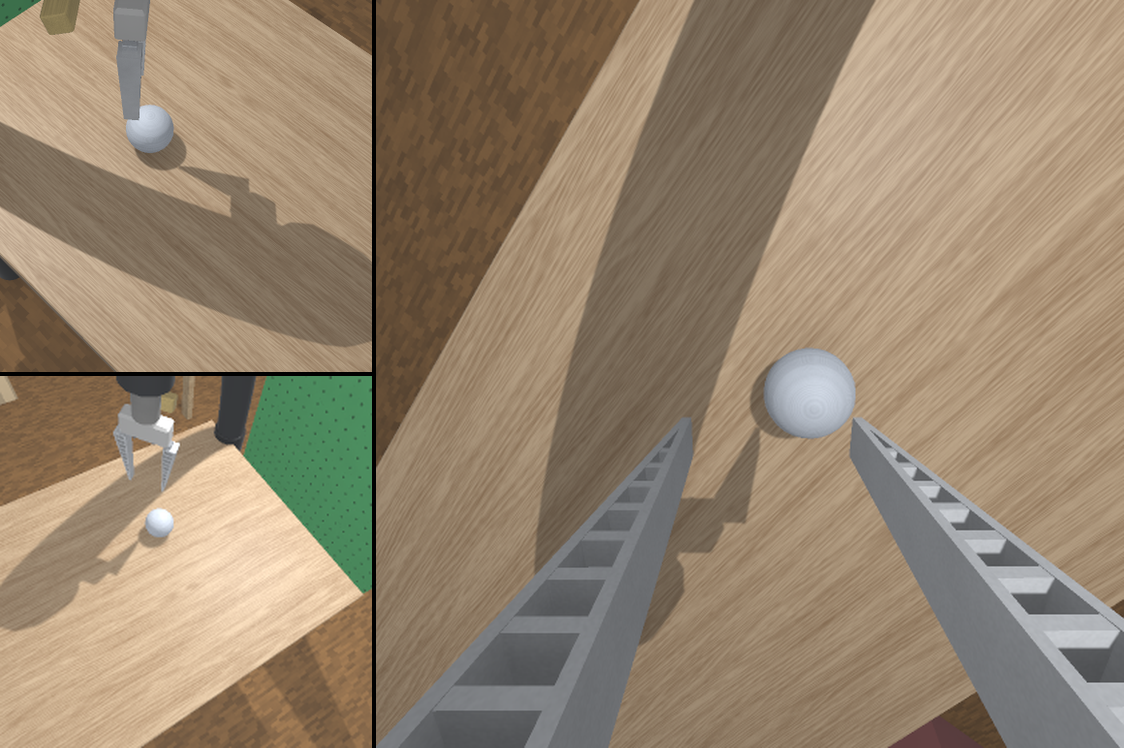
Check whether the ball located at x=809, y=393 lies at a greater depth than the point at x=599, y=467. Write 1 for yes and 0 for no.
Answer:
0
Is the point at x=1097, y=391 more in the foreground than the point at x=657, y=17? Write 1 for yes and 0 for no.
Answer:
0
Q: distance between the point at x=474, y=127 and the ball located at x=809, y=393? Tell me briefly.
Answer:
Best guess: 1.313 metres.
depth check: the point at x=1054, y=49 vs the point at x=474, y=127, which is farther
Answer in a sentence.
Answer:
The point at x=474, y=127 is further away.
